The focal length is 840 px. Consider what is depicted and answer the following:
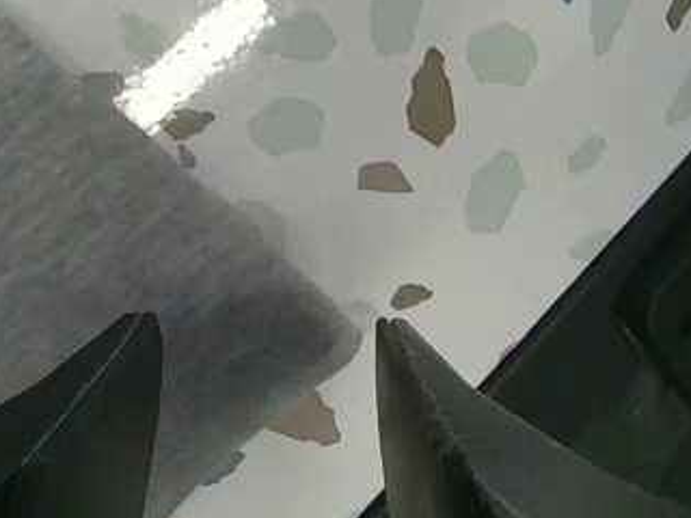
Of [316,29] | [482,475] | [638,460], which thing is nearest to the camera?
[482,475]

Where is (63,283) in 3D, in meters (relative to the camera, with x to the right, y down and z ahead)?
(-0.053, 0.005, 0.156)

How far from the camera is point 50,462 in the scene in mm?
84

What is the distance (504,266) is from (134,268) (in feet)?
0.285

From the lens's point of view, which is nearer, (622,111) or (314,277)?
(314,277)

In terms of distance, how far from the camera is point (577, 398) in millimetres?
218

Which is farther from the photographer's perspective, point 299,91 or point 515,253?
point 515,253

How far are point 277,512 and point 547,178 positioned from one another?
98 mm

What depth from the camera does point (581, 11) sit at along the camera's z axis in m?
0.191

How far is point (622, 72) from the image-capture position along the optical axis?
7.88 inches

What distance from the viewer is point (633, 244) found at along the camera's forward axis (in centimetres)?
21.4

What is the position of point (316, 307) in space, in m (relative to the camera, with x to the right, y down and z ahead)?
(-0.006, 0.010, 0.181)

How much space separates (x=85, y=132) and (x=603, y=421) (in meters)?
0.151

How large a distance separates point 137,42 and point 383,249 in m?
0.069

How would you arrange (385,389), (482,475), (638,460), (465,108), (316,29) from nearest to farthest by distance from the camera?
(482,475) → (385,389) → (316,29) → (465,108) → (638,460)

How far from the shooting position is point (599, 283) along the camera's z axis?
0.213 metres

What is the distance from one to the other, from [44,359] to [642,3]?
0.508 feet

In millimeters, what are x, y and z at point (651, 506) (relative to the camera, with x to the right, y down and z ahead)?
(26, 21, 73)

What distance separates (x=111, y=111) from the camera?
0.151 meters

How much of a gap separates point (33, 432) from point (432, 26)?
11.9cm

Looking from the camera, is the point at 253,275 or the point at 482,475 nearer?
the point at 482,475

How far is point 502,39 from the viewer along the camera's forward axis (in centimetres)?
18.3

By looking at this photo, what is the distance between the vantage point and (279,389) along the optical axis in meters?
0.182
